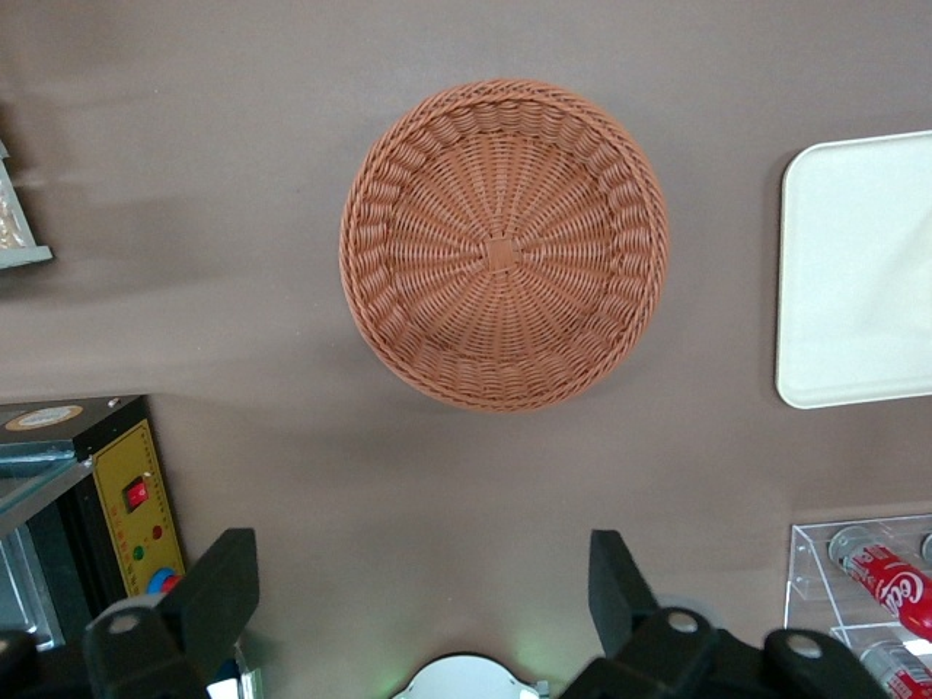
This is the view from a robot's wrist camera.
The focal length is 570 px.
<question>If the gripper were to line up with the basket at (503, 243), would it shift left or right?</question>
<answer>right</answer>
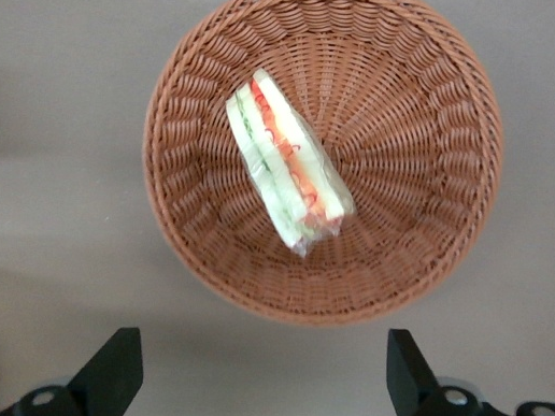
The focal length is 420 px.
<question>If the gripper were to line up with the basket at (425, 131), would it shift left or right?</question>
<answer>right</answer>
